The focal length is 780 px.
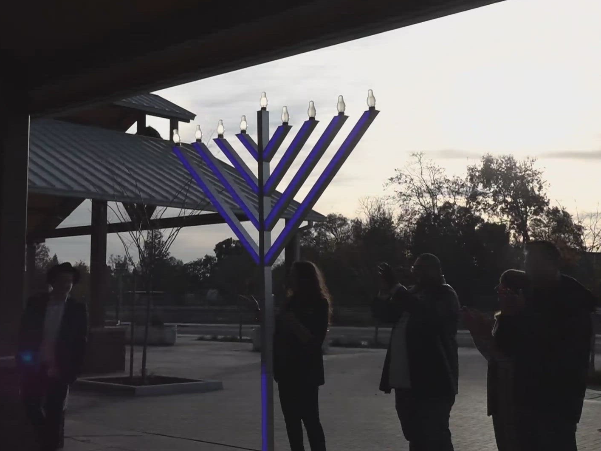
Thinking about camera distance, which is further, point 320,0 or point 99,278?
point 99,278

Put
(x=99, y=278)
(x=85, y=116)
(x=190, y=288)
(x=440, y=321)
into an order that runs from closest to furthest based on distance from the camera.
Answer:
(x=440, y=321)
(x=99, y=278)
(x=85, y=116)
(x=190, y=288)

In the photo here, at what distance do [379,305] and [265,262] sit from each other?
1317mm

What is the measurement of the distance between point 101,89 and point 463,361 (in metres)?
14.0

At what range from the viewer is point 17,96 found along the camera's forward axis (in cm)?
632

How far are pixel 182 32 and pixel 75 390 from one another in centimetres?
822

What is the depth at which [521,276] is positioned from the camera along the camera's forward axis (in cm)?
463

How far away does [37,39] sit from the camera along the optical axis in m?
5.70

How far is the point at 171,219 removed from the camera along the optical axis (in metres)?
14.9

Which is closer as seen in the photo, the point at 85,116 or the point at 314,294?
the point at 314,294

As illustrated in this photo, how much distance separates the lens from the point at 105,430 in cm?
826

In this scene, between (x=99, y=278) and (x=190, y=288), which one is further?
(x=190, y=288)

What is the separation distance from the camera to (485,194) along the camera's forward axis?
144ft

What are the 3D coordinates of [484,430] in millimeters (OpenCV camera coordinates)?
(2068, 2298, 8867)

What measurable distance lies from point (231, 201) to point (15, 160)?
335 inches

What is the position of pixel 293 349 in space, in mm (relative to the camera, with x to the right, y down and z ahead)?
(-50, 912, 5772)

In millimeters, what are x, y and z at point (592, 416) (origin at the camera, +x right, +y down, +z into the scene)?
(3610, 2362, 9799)

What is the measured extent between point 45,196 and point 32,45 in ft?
32.5

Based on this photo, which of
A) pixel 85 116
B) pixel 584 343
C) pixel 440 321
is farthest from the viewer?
pixel 85 116

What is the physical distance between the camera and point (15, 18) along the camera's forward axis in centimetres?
539

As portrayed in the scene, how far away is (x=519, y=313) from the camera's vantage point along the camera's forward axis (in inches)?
156

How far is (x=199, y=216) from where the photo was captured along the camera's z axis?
51.5 feet

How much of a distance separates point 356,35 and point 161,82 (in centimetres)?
172
